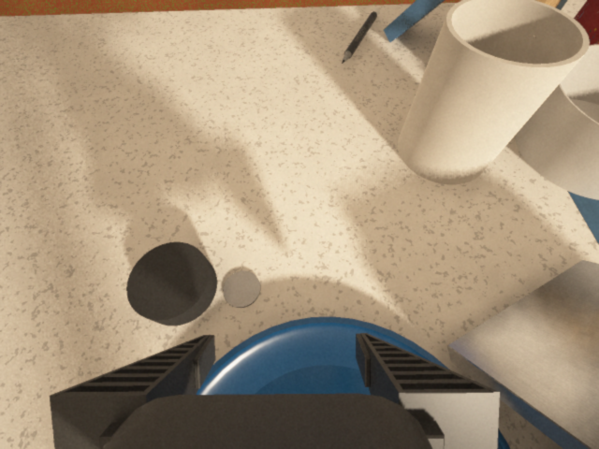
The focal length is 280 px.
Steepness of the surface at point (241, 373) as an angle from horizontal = 23°
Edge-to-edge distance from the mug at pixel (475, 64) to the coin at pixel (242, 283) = 0.154 meters
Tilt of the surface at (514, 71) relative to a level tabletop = 90°
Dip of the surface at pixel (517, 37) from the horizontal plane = 90°
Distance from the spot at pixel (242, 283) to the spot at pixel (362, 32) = 0.311 meters
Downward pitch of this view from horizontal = 61°
